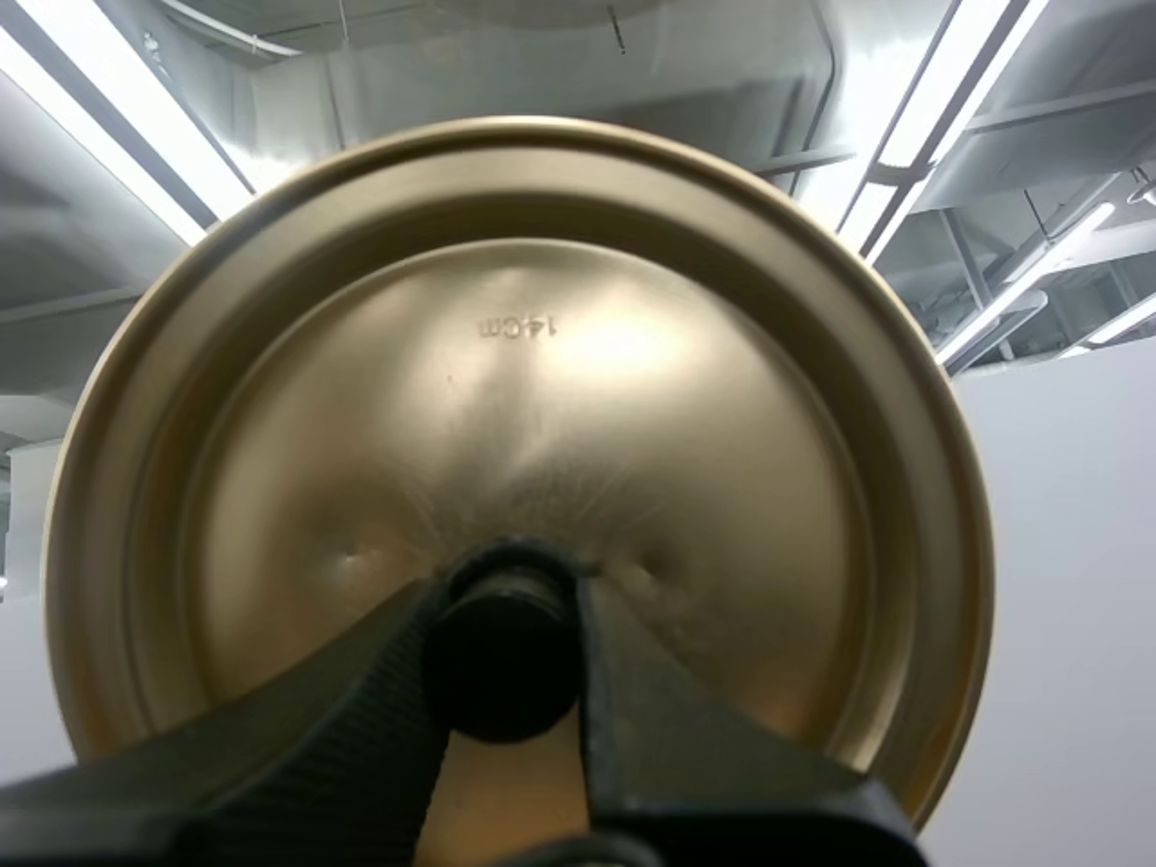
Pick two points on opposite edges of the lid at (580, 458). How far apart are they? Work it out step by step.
Actual size: about 19.1 cm
Endpoints: (76, 419), (982, 489)
Size in the image = sqrt((982 - 76)^2 + (489 - 419)^2) = 909 px
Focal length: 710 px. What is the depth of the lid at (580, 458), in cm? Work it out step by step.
Distance = focal length * actual size / size in the image = 710 * 19.1 / 909 = 14.9 cm
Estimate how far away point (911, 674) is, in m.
0.15
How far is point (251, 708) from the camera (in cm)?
7.7
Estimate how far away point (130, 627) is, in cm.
14.8
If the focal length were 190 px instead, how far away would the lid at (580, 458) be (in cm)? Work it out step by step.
Distance = focal length * actual size / size in the image = 190 * 19.1 / 909 = 4.0 cm
